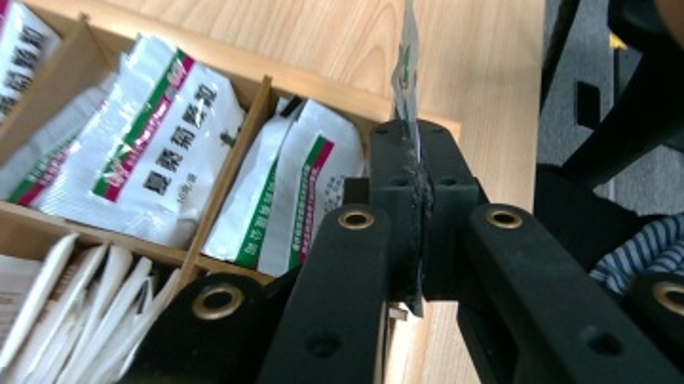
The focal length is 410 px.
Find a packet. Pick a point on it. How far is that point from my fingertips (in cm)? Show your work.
Where the fingertips would meet: pixel (415, 172), depth ≈ 11.2 cm
Packet: pixel (130, 189), depth ≈ 13.5 cm
Forward = object depth − fingertip depth = 13.5 − 11.2 = 2.3 cm
Right of the fingertips ≈ -9.1 cm
Down from the fingertips ≈ 0.6 cm
Distance = √(forward² + right² + down²) = √(2.3² + (-9.1)² + 0.6²) = 9.4 cm
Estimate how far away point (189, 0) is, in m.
0.25
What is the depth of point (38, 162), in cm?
14.3
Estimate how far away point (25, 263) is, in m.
0.14
